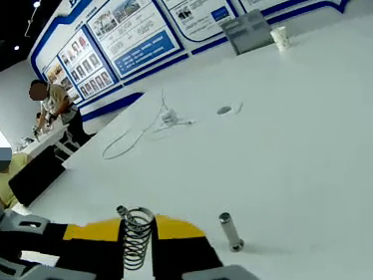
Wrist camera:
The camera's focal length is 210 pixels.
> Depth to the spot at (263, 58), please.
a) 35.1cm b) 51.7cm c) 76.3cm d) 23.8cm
c) 76.3cm
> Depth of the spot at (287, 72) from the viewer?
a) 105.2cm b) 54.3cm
b) 54.3cm
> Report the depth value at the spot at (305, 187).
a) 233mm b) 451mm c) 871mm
a) 233mm
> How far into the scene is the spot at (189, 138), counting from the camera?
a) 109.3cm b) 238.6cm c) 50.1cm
c) 50.1cm
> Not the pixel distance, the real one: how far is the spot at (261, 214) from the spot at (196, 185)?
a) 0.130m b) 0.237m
a) 0.130m
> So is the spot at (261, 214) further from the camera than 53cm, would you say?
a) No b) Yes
a) No
